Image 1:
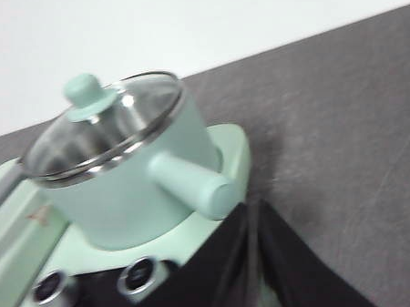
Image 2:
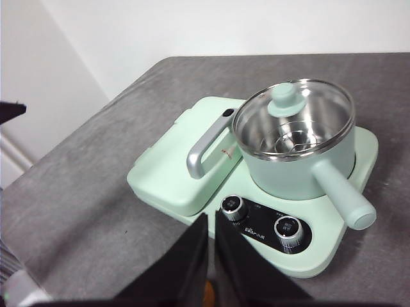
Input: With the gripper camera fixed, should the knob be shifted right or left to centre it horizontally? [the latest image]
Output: Left
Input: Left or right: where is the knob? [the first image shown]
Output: Left
